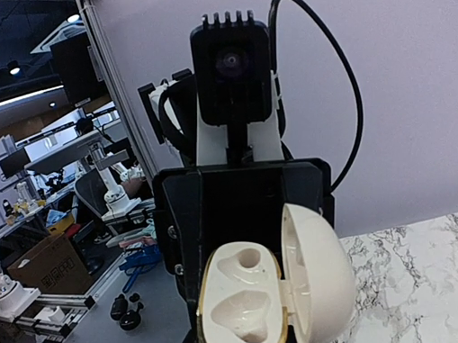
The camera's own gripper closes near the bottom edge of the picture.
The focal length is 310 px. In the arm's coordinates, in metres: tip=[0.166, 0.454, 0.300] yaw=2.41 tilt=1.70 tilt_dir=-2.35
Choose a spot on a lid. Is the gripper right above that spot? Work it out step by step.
Lid: pixel (318, 270)
Where the gripper would land: (243, 340)
Offset right in the picture ≈ 0.028 m
Offset up in the picture ≈ -0.011 m (measured in the arm's xy plane; from this camera angle, the point appears above the landing spot)
Picture right, in the arm's axes = (cos(yaw), sin(yaw)) = (cos(2.41), sin(2.41)) = (-0.744, 0.668)
Picture up, in the arm's axes = (-sin(yaw), cos(yaw)) = (-0.668, -0.744)
Move = offset right · picture right + offset up · picture up = 0.028 · (-0.744, 0.668) + (-0.011) · (-0.668, -0.744) = (-0.013, 0.027) m
Target = tip + move = (0.166, 0.454) + (-0.013, 0.027) = (0.153, 0.481) m
Distance to move = √((-0.013)² + 0.027²) = 0.030 m
Lined up (within 0.02 m)? 0.030 ≥ 0.02, so no
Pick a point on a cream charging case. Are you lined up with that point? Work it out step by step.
Cream charging case: pixel (248, 307)
Where the gripper would land: (243, 340)
Offset right in the picture ≈ 0.009 m
Offset up in the picture ≈ -0.011 m (measured in the arm's xy plane; from this camera angle, the point appears above the landing spot)
Picture right, in the arm's axes = (cos(yaw), sin(yaw)) = (cos(2.41), sin(2.41)) = (-0.744, 0.668)
Picture up, in the arm's axes = (-sin(yaw), cos(yaw)) = (-0.668, -0.744)
Move = offset right · picture right + offset up · picture up = 0.009 · (-0.744, 0.668) + (-0.011) · (-0.668, -0.744) = (0.001, 0.014) m
Target = tip + move = (0.166, 0.454) + (0.001, 0.014) = (0.167, 0.468) m
Distance to move = √(0.001² + 0.014²) = 0.014 m
Lined up (within 0.02 m)? 0.014 < 0.02, so yes
